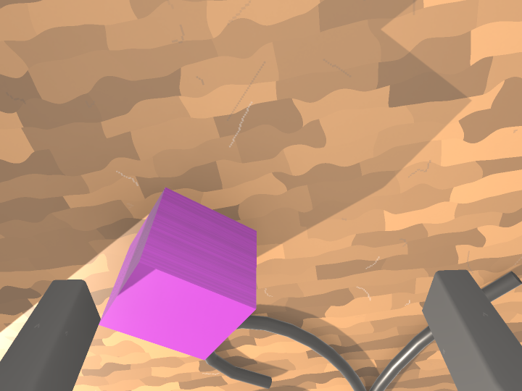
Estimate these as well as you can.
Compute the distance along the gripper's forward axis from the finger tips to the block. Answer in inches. roughly 0.2 inches
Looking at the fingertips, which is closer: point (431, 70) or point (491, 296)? point (431, 70)
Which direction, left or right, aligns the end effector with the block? left
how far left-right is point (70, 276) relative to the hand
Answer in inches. left by 3.1 inches
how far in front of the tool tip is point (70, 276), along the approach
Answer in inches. roughly 1.7 inches
